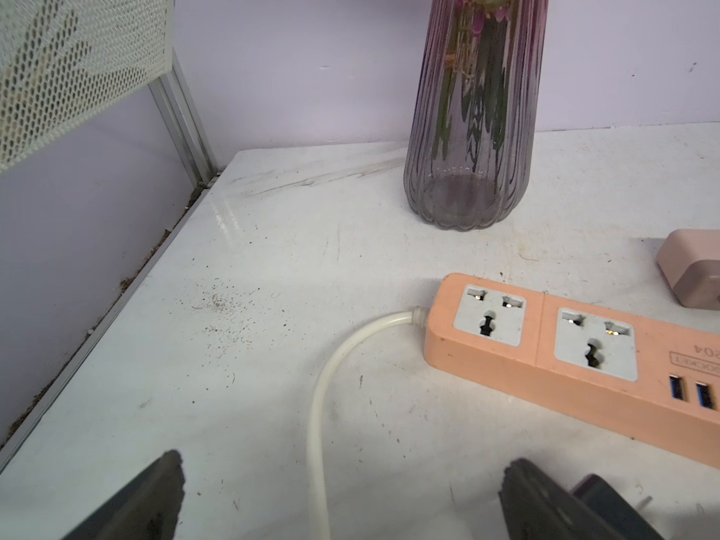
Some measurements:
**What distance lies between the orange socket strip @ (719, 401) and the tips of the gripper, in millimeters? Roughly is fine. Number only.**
164

